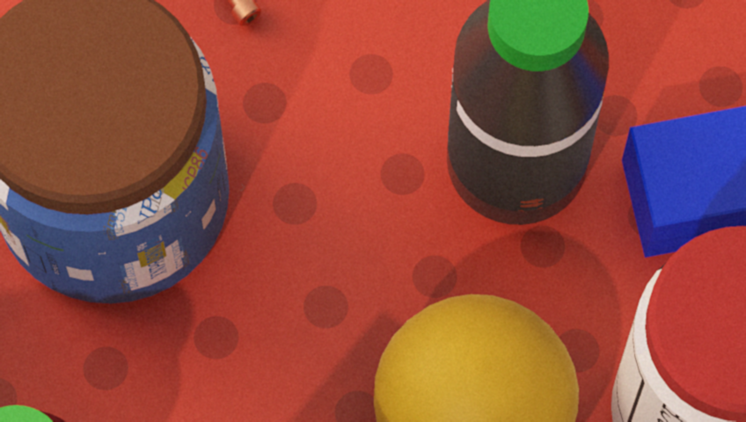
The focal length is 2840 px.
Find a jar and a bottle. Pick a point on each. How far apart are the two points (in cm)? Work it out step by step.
Jar: at (107, 148), depth ≈ 87.6 cm
Bottle: at (524, 106), depth ≈ 88.2 cm
Gap across the image ≈ 13.0 cm
Depth gap = 88.2 - 87.6 = 0.6 cm
Distance = sqrt(gap across the image^2 + depth gap^2) = sqrt(13.0^2 + 0.6^2) = 13.0 cm
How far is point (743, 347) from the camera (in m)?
0.846
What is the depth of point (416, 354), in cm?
90.1
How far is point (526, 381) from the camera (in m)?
0.895
